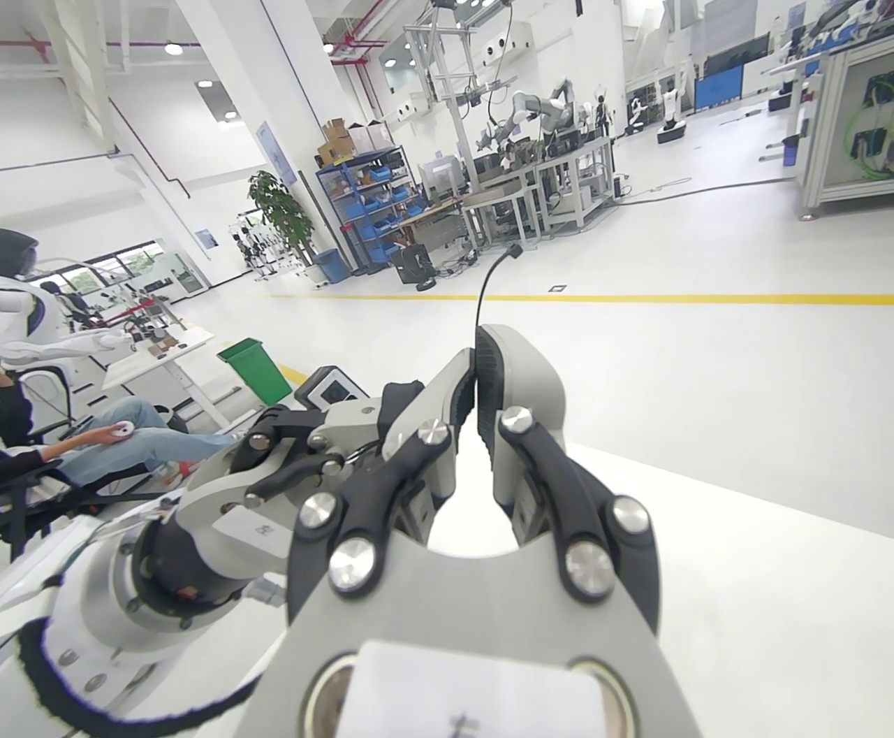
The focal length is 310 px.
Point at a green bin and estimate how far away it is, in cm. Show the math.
Pixel: (246, 357)
Opposite edges: (245, 381), (269, 357)
Size in the image = √((269 − 245)² + (381 − 357)²) = 34 px
True size ≈ 24.2 cm
Depth = focal length × true size ÷ size in the image = 310 × 24.2 ÷ 34 = 220.6 cm
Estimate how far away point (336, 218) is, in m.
4.418
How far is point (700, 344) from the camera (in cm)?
146.7
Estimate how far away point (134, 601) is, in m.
0.153
